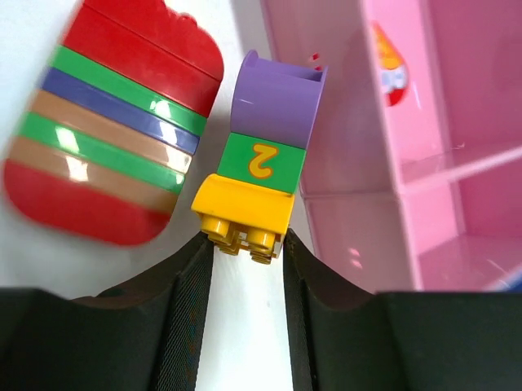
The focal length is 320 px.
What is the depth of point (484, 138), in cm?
25.3
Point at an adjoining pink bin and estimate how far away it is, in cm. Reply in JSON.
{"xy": [412, 179], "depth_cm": 17.1}
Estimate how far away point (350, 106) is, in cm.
15.6
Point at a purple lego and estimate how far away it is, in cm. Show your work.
Location: (276, 99)
Edges: (235, 89), (316, 110)
Apparent size = √((316 − 235)² + (110 − 89)²) = 84 px
True size ≈ 3.2 cm
Depth = focal length × true size ÷ apparent size = 320 × 3.2 ÷ 84 = 12.2 cm
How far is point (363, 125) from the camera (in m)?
0.152
